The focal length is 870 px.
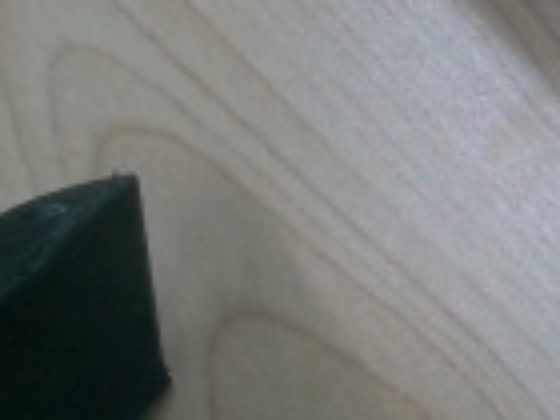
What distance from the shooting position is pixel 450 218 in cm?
10.1

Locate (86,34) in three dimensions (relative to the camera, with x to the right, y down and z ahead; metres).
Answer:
(-0.024, -0.023, 0.123)

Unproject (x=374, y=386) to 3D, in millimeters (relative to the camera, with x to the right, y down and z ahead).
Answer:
(10, 19, 96)

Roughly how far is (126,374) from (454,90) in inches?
2.01

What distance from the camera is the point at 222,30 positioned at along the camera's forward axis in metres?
0.118

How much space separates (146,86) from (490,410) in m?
0.059

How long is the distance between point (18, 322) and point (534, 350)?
0.052m

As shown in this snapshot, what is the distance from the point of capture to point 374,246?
102mm

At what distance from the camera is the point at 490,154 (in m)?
0.103

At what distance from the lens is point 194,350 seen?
0.102 m

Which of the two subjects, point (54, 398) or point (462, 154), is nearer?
point (54, 398)

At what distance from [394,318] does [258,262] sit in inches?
0.68

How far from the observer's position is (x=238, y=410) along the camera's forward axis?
98mm

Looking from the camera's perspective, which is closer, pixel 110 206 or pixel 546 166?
pixel 110 206

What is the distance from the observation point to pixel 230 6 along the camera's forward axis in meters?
0.119

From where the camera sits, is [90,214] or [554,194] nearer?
[90,214]

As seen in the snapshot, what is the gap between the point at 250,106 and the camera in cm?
11.3

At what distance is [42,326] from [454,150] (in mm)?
52

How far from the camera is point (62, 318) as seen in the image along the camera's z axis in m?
0.074

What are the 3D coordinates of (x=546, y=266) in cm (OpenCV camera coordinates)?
(3.0, 0.7, 9.6)

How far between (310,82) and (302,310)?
1.17 inches
